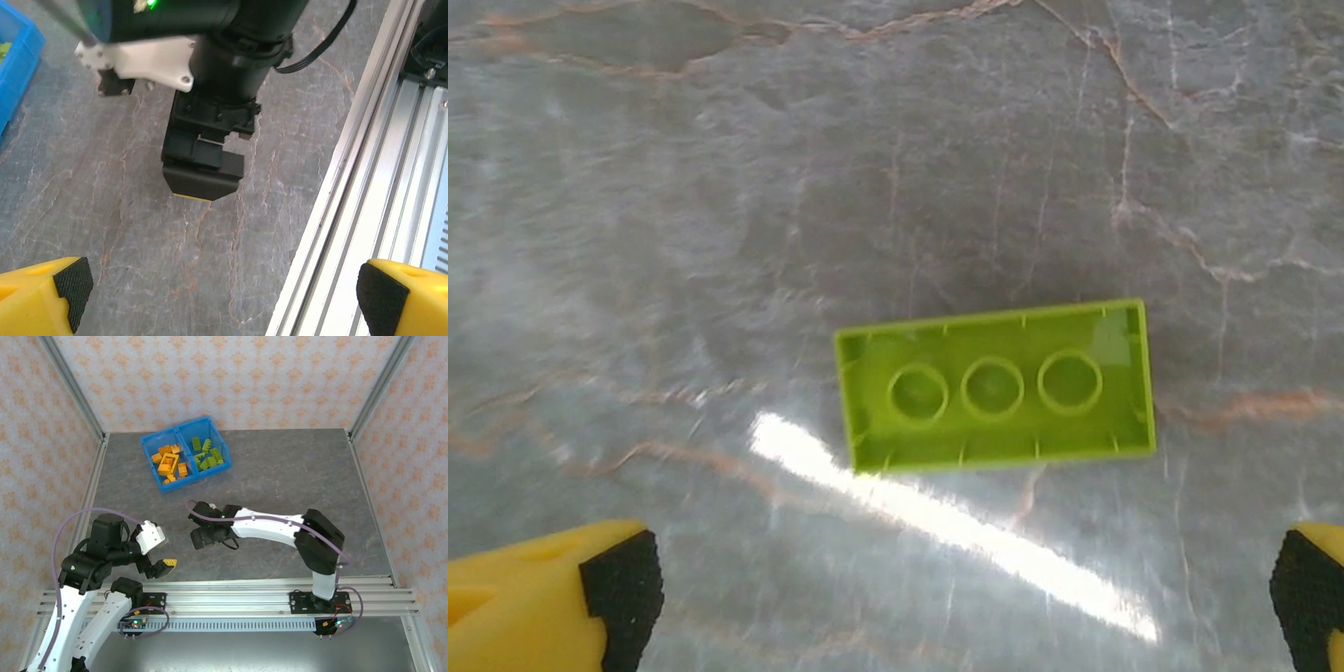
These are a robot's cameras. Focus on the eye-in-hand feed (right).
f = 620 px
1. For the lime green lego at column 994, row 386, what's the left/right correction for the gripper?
0.6 centimetres to the right.
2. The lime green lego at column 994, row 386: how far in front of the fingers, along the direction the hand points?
~4.4 centimetres.
